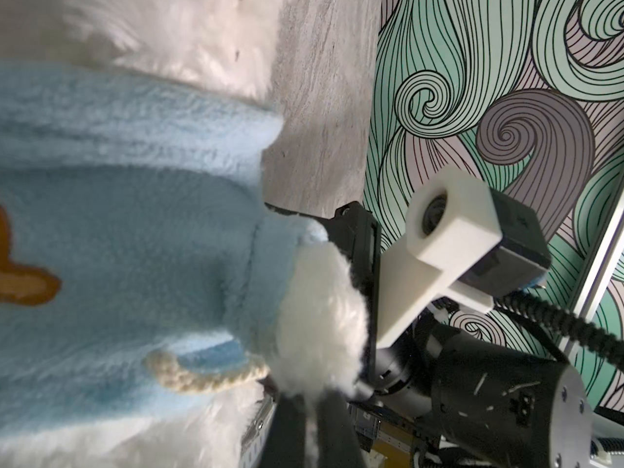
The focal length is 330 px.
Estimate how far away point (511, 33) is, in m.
0.533
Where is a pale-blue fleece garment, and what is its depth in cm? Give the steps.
Location: (118, 162)
Opposite edges: (84, 70), (84, 421)
Size in the image = 421 - 70 = 351 px
Real size ~ 8.2 cm
Distance from the camera = focal length * real size / size in the image = 330 * 8.2 / 351 = 7.7 cm
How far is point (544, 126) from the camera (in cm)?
55.2
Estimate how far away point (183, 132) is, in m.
0.083
